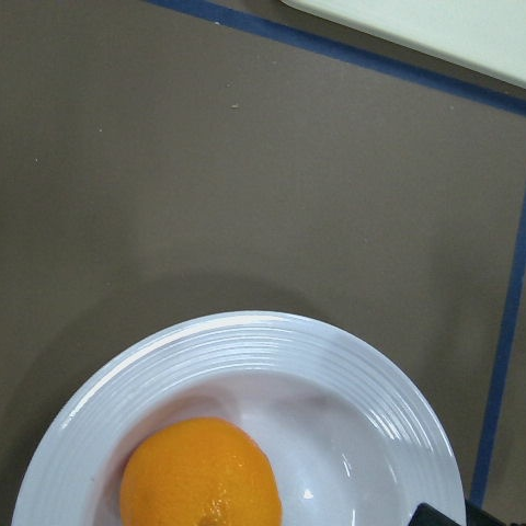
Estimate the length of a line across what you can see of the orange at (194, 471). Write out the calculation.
Actual size ≈ 6.9 cm
Opposite edges: (124, 471), (272, 471)
Apparent size = 272 - 124 = 148 px
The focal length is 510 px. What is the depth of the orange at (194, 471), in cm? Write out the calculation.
Distance = focal length · actual size / apparent size = 510 · 6.9 / 148 = 23.8 cm
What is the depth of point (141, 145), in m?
0.271
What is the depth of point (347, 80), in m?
0.291
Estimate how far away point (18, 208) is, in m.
0.261
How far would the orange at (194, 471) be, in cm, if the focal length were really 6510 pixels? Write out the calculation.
Distance = focal length · actual size / apparent size = 6510 · 6.9 / 148 = 303.5 cm
